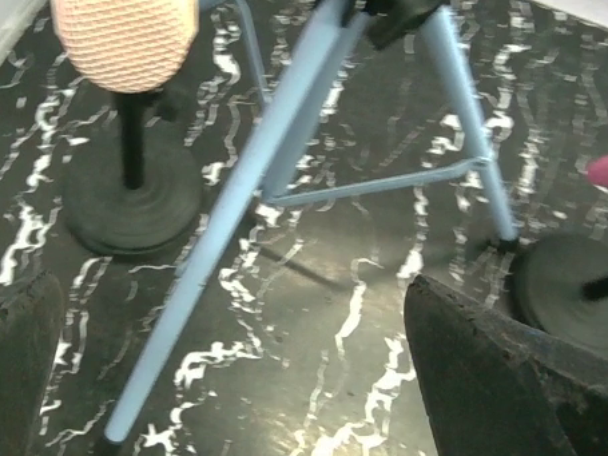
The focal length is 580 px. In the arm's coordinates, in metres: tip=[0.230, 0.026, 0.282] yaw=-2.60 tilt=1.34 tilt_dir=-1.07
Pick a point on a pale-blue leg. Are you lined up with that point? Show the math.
Pale-blue leg: at (320, 36)
Going straight down, the gripper lands at: (177, 419)
Offset right in the picture ≈ 0.040 m
Offset up in the picture ≈ 0.121 m
Picture right, in the arm's axes = (cos(yaw), sin(yaw)) = (cos(-2.60), sin(-2.60)) = (-0.857, -0.516)
Picture up, in the arm's axes = (-sin(yaw), cos(yaw)) = (0.516, -0.857)
Move = offset right × picture right + offset up × picture up = 0.040 × (-0.857, -0.516) + 0.121 × (0.516, -0.857) = (0.028, -0.124) m
New position = tip + move = (0.230, 0.026) + (0.028, -0.124) = (0.258, -0.098) m
Distance to move = √(0.028² + (-0.124)²) = 0.127 m
Lined up (within 0.02 m)? 0.127 ≥ 0.02, so no
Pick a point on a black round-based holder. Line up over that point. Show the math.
Black round-based holder: at (131, 181)
Going straight down, the gripper lands at: (177, 419)
Offset right in the picture ≈ -0.042 m
Offset up in the picture ≈ 0.163 m
Picture right, in the arm's axes = (cos(yaw), sin(yaw)) = (cos(-2.60), sin(-2.60)) = (-0.857, -0.516)
Picture up, in the arm's axes = (-sin(yaw), cos(yaw)) = (0.516, -0.857)
Move = offset right × picture right + offset up × picture up = -0.042 × (-0.857, -0.516) + 0.163 × (0.516, -0.857) = (0.120, -0.118) m
New position = tip + move = (0.230, 0.026) + (0.120, -0.118) = (0.350, -0.092) m
Distance to move = √(0.120² + (-0.118)²) = 0.168 m
Already lined up (within 0.02 m)? 0.168 ≥ 0.02, so no
